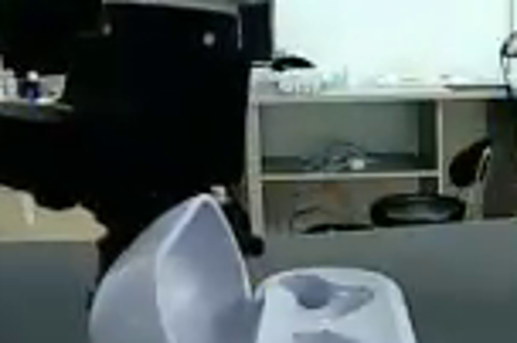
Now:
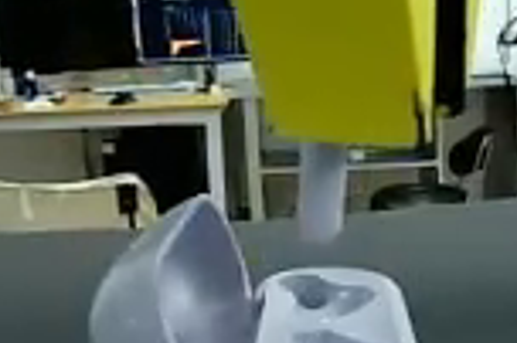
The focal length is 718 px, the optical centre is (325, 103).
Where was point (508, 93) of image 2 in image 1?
[510, 104]
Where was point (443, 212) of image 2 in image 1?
[444, 227]
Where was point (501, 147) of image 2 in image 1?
[502, 158]
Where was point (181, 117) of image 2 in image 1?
hidden
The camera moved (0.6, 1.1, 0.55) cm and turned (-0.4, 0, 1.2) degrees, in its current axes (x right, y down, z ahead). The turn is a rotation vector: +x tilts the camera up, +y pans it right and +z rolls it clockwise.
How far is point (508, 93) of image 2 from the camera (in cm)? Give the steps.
In image 1: (510, 104)
Lens distortion: small
With the camera's turn undone = (510, 104) rotated by (0.4, 0, -1.2) degrees = (510, 95)
Shift in x = 510 - 508 = 2 px, too small to triangulate
Depth by eye ~ 265.1 cm
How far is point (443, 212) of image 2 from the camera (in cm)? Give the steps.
In image 1: (444, 227)
Lens distortion: small
With the camera's turn undone = (444, 227) rotated by (0.4, 0, -1.2) degrees = (446, 219)
Shift in y = 219 - 212 = 7 px, too small to triangulate
Depth by eye ~ 73.1 cm
